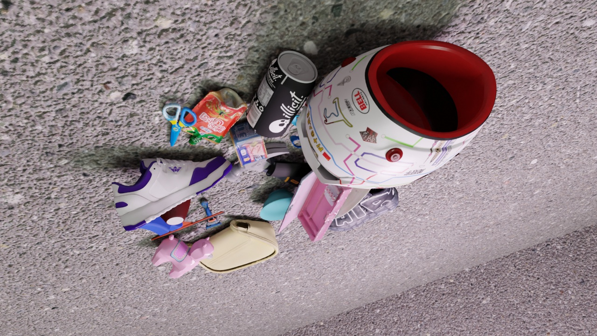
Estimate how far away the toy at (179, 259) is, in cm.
115.2
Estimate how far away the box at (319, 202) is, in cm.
102.1
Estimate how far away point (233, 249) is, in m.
1.19
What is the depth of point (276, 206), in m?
1.09
